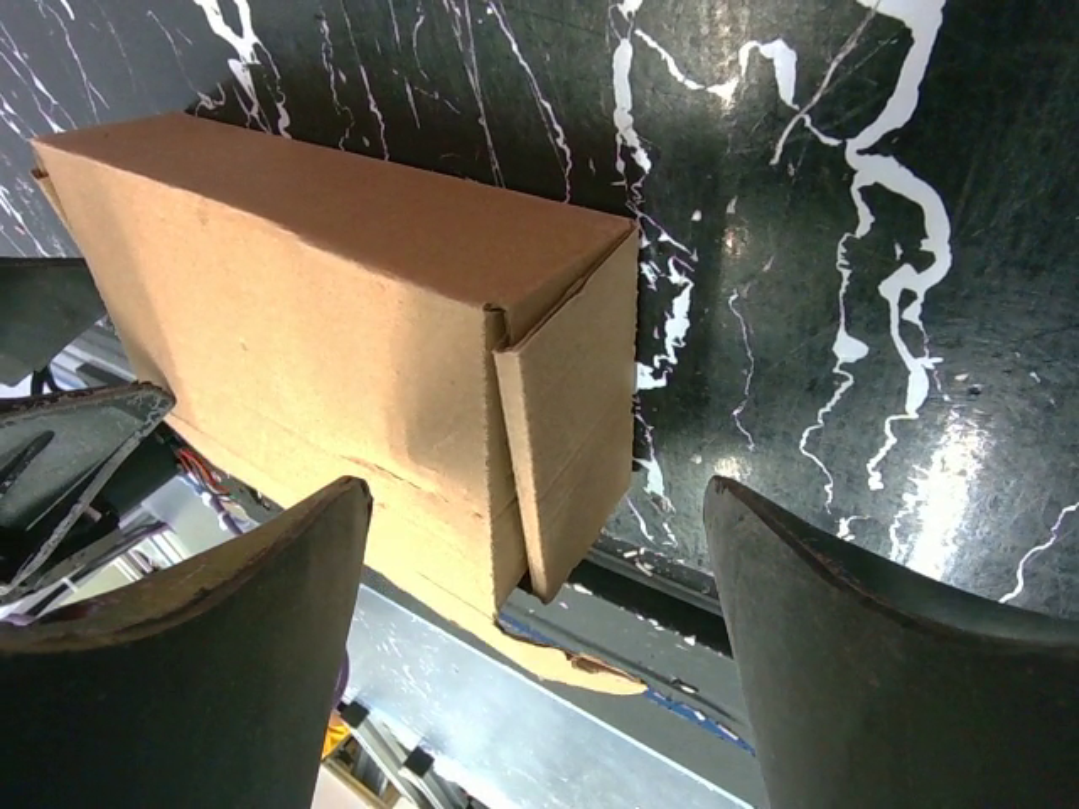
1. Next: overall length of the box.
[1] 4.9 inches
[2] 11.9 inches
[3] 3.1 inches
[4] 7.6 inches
4
